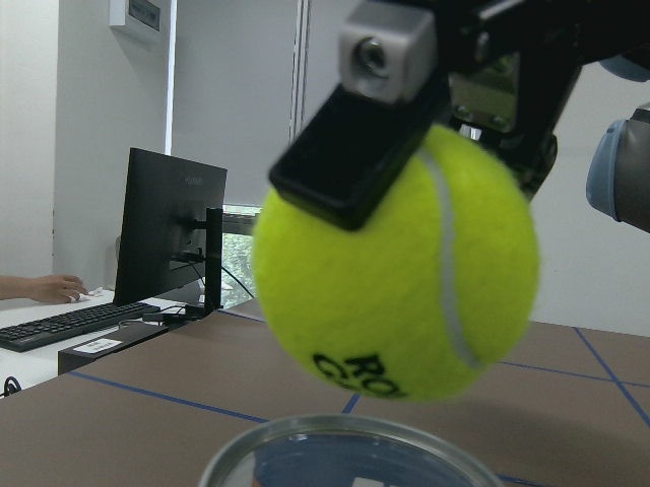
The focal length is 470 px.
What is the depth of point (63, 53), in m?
2.090
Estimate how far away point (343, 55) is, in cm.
9.6
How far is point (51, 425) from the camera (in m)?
0.533
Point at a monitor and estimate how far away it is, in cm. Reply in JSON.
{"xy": [170, 238], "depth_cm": 109.4}
